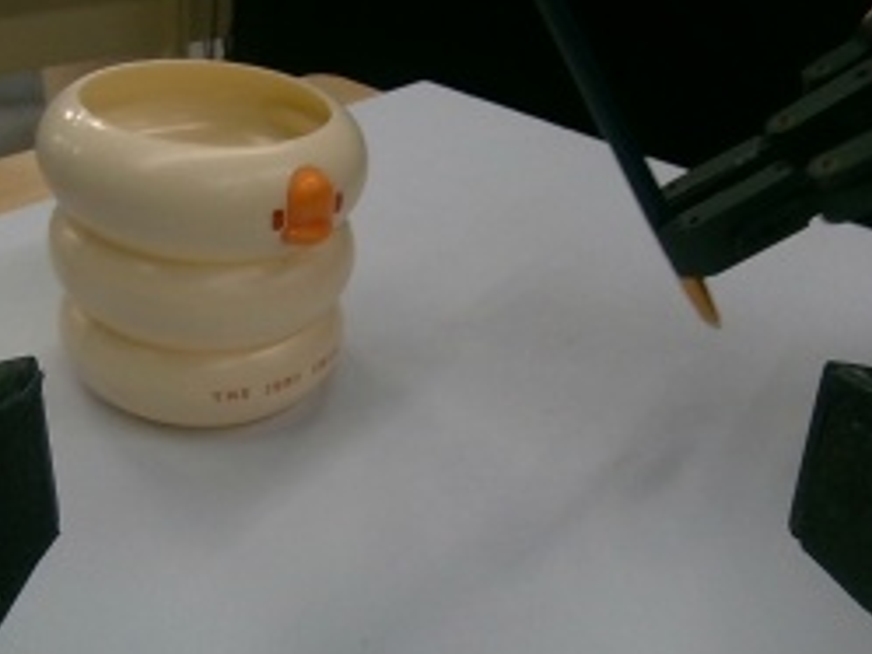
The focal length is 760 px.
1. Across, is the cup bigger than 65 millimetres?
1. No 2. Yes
2
